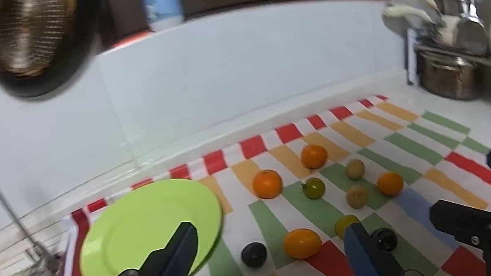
- in this photo, which way does the yellow-orange fruit near column 301, row 243 have to slide to end up at the plate near column 138, row 223: right or left?
= left
- Considering the location of the plate near column 138, row 223, what displacement along the camera's left/right, up/down and forward/back would the plum near column 254, row 254 need to reach it? Give it in cm.
= left 17.8, up 0.3, forward 8.5
- Do you think the plum is too wide for the gripper fingers if they open to 4 cm?
= no
